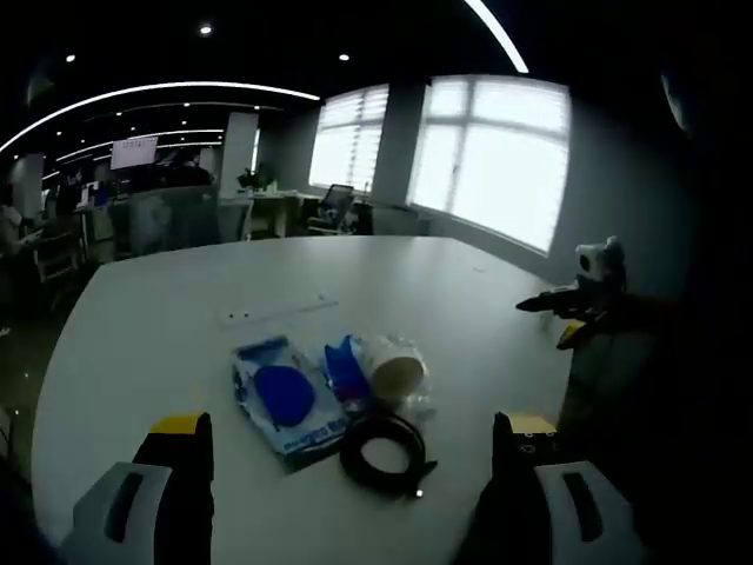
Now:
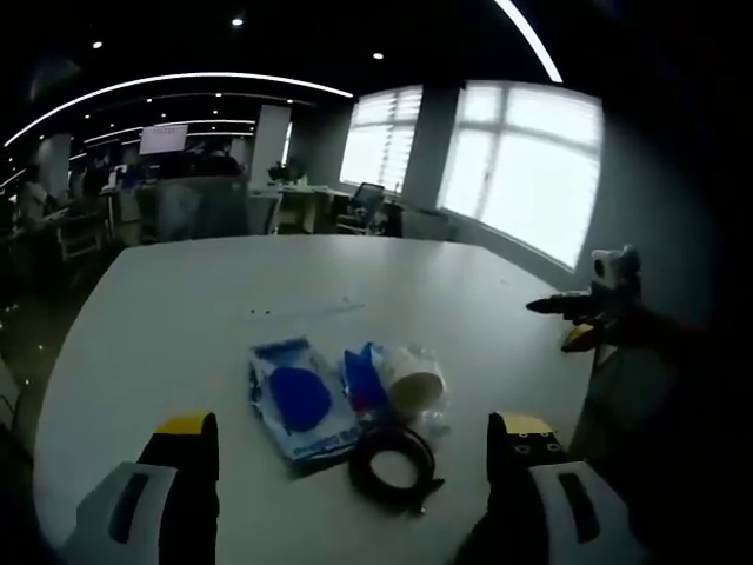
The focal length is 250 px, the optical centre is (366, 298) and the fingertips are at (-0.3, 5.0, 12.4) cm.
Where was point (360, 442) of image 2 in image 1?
[347, 431]
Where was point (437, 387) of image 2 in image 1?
[418, 372]
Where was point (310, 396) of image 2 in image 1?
[294, 391]
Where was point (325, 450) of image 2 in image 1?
[315, 442]
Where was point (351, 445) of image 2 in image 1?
[339, 435]
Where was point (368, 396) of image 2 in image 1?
[352, 386]
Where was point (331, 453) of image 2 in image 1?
[320, 445]
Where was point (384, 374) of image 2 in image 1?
[365, 364]
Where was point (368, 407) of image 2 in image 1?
[353, 397]
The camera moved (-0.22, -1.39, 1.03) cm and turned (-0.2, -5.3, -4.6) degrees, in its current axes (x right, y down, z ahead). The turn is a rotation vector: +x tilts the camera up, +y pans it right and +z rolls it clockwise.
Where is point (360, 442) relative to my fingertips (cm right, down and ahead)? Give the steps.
Match in image 1: (347, 431)
Lens distortion: too large to triangulate
Depth by eye: about 27.9 cm
Right of the camera: about -0.7 cm
Down from the camera: about 18.2 cm
Offset = (right, down, depth) - fingertips = (-0.7, 18.2, 27.9) - (-0.3, 5.0, 12.4) = (-0.4, 13.2, 15.5) cm
Would closing now pinch that exact spot? no
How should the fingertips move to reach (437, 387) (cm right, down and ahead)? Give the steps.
Match in image 1: (418, 372)
Lens distortion: too large to triangulate
Depth by eye: about 29.9 cm
Right of the camera: about 9.2 cm
Down from the camera: about 11.6 cm
Offset = (right, down, depth) - fingertips = (9.2, 11.6, 29.9) - (-0.3, 5.0, 12.4) = (9.5, 6.6, 17.5) cm
Would closing now pinch that exact spot? no
